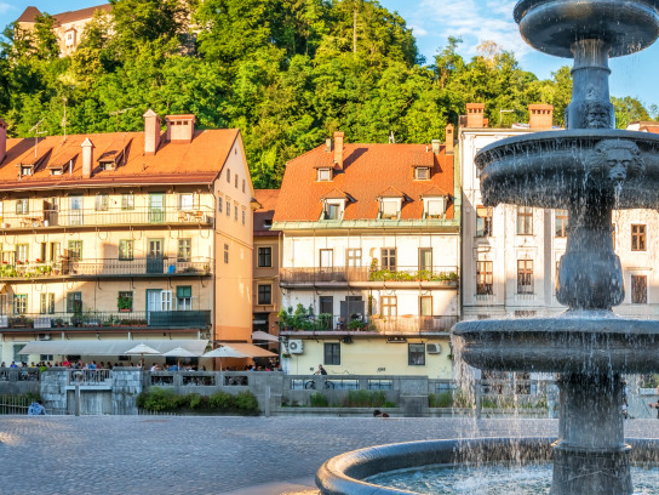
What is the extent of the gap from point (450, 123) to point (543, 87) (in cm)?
965

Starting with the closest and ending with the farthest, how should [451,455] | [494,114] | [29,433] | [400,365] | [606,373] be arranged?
[606,373], [451,455], [29,433], [400,365], [494,114]

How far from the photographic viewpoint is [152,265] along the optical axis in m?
49.5

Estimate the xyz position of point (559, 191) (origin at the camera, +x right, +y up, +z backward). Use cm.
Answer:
(221, 54, -945)

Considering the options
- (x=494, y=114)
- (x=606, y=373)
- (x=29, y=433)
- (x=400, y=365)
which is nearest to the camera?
(x=606, y=373)

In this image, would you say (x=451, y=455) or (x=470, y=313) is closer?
(x=451, y=455)

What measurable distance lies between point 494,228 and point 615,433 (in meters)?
37.4

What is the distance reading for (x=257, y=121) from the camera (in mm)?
67502

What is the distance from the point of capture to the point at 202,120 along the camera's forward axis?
65691 mm

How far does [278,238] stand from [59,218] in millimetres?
13552

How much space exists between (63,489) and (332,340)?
111 feet

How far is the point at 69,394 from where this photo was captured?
113 ft

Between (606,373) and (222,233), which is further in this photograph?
(222,233)

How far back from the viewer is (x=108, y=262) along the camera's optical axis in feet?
165

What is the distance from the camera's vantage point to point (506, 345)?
866 cm

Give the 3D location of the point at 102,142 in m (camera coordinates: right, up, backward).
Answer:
(-12.53, 5.80, -55.19)

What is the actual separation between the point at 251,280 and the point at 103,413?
25.1 m

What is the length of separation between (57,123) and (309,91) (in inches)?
700

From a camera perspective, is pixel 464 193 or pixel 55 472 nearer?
pixel 55 472

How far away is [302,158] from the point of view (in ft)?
172

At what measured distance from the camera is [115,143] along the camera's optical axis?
5469 cm

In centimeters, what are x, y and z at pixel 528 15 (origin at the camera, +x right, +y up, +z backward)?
(205, 239, -1010)

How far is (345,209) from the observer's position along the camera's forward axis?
4784 cm
